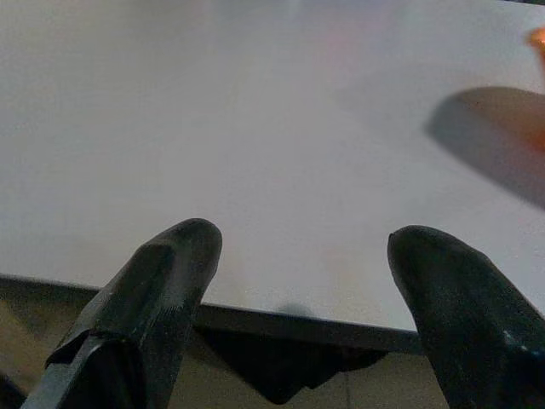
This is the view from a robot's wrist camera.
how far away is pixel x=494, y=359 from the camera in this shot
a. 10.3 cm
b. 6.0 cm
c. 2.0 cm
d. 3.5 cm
b.
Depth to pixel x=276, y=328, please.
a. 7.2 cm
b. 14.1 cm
b.
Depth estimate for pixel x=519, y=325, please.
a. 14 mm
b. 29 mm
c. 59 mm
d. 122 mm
c.
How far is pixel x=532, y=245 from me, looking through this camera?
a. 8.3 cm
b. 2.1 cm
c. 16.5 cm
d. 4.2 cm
c.
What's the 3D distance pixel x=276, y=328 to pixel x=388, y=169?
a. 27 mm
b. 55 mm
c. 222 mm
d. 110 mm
d.
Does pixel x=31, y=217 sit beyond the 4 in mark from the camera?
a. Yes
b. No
a.
